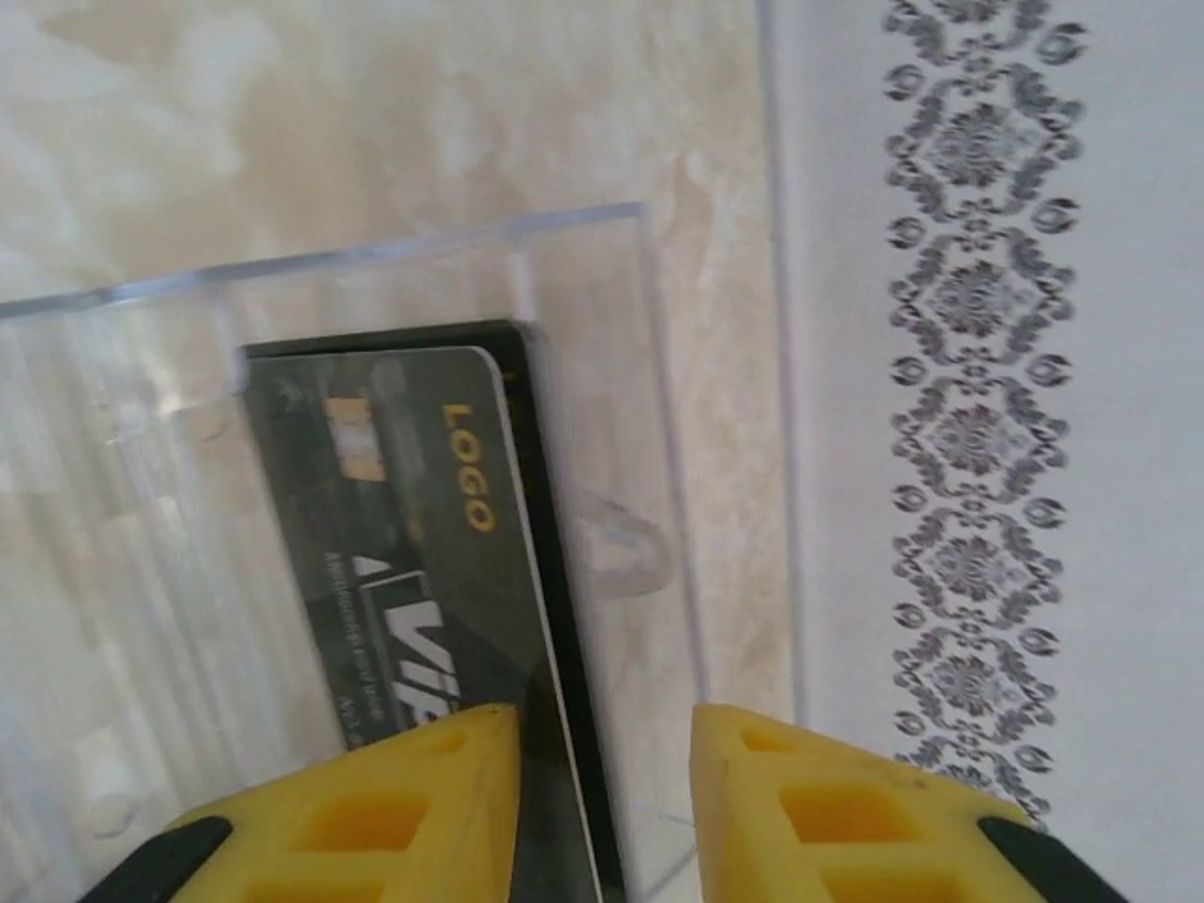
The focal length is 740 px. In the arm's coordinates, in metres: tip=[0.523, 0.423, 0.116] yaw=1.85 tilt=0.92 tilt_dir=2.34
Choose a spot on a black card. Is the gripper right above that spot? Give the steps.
Black card: pixel (397, 546)
Where the gripper would land: (574, 727)
Error right in the image ≈ -0.009 m
Error up in the image ≈ 0.021 m
Image right, in the arm's axes = (cos(yaw), sin(yaw)) = (cos(1.85), sin(1.85)) = (-0.276, 0.961)
Image up, in the arm's axes = (-sin(yaw), cos(yaw)) = (-0.961, -0.276)
Move = error right · image right + error up · image up = -0.009 · (-0.276, 0.961) + 0.021 · (-0.961, -0.276) = (-0.018, -0.014) m
Target = tip + move = (0.523, 0.423) + (-0.018, -0.014) = (0.505, 0.409) m
Length of the move = √((-0.018)² + (-0.014)²) = 0.023 m
Lined up (within 0.02 m)? 0.023 ≥ 0.02, so no
